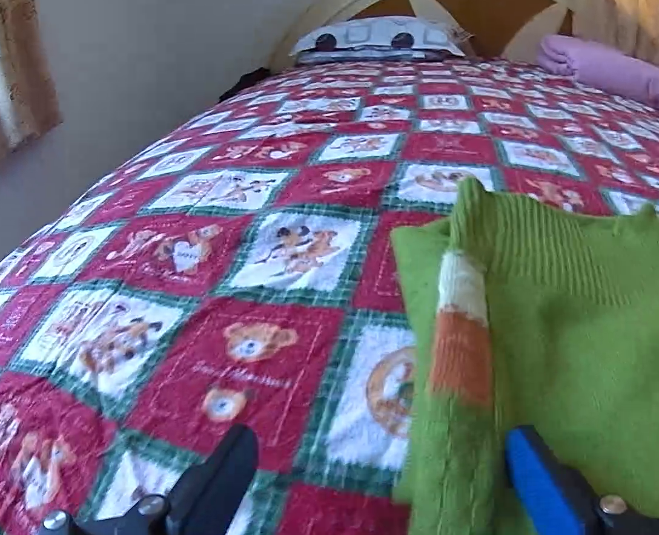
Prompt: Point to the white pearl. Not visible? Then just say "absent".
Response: absent

Prompt: Is it the spot at column 455, row 69 or the spot at column 576, row 366 that's farther from the camera?
Response: The spot at column 455, row 69 is the farther one.

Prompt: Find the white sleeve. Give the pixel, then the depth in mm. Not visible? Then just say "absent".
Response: absent

Prompt: Find the pink pillow and give the pixel. Not visible? Then just say "absent".
Response: column 625, row 75

Prompt: Who is nearer to the camera, the spot at column 254, row 49 or the printed pillow? Not visible? Then just say "absent".
Response: The printed pillow, by the look of it.

Prompt: From where this photo was taken, how far away is the bed @ column 244, row 305? Answer in mm. Not visible? Then just say "absent".
Response: 208 millimeters.

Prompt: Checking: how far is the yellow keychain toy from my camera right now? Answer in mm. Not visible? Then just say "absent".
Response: absent

